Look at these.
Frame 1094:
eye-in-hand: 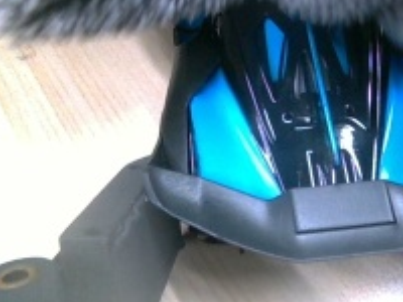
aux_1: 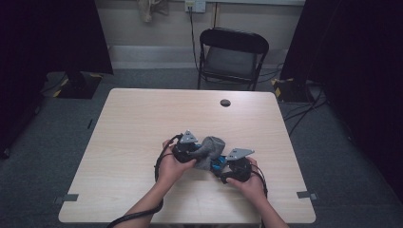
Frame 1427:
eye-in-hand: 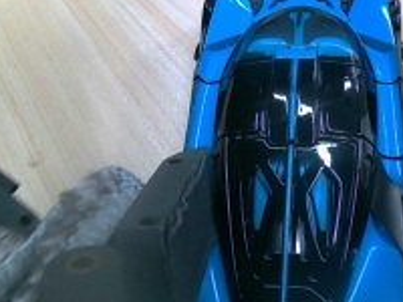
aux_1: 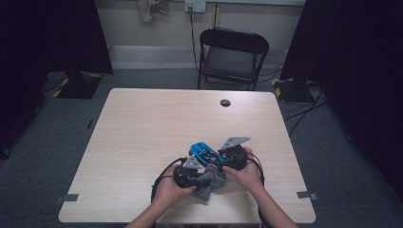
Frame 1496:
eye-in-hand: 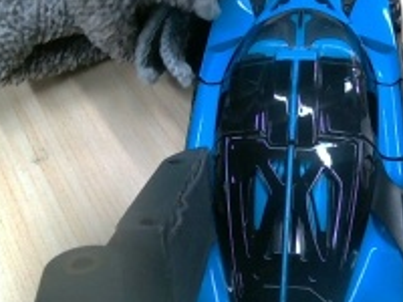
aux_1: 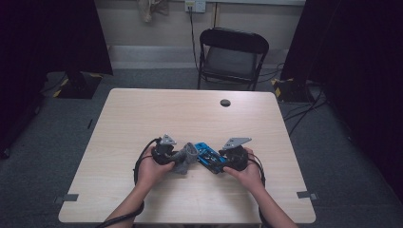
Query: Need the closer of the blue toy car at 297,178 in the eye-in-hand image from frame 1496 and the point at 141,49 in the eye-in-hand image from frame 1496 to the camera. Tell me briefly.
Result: The blue toy car at 297,178 in the eye-in-hand image from frame 1496 is nearer.
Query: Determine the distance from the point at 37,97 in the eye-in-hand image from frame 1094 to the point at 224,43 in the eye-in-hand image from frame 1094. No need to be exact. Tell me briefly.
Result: It's about 77 millimetres.
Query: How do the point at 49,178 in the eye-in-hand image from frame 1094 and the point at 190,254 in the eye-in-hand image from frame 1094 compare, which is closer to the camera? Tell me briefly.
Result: That would be the point at 190,254 in the eye-in-hand image from frame 1094.
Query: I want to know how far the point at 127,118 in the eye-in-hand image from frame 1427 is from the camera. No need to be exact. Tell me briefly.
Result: The depth is 164 millimetres.
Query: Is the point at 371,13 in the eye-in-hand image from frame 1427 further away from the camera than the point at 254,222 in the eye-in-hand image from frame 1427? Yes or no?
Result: yes
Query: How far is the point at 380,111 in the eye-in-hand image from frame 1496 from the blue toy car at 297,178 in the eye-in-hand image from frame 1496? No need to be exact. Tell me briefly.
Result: About 29 millimetres apart.
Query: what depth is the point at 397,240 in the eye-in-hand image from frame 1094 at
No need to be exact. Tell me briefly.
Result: The camera is 59 millimetres from the point at 397,240 in the eye-in-hand image from frame 1094.
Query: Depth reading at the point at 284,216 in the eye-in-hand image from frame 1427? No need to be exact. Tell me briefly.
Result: About 85 millimetres.
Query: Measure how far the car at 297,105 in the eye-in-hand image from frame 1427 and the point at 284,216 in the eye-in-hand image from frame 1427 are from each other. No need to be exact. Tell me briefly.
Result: The distance is about 25 millimetres.
